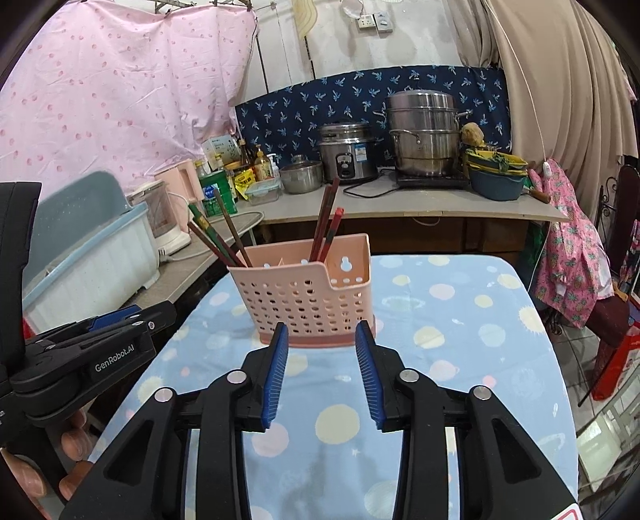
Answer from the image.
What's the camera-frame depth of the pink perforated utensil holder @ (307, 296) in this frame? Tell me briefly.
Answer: That's 31.3 cm.
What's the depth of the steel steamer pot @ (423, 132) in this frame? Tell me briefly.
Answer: That's 70.0 cm.
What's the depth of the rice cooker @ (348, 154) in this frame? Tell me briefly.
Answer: That's 90.7 cm.
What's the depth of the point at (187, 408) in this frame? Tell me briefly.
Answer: That's 6.3 cm.
